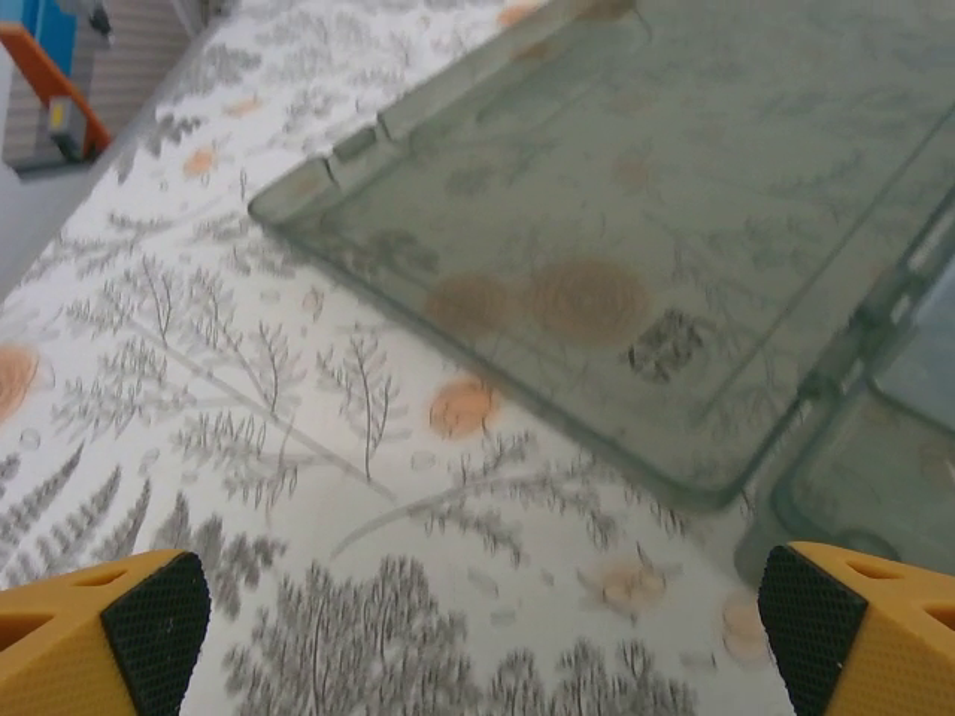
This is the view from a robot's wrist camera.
The lid: lateral and vertical shift needed to align the TCP? Give it in millimeters.
54 mm to the right; 24 mm up
If we only count the gripper's forward direction, how far is the lid from the fingertips? Give it in millimeters.
Approx. 147 mm
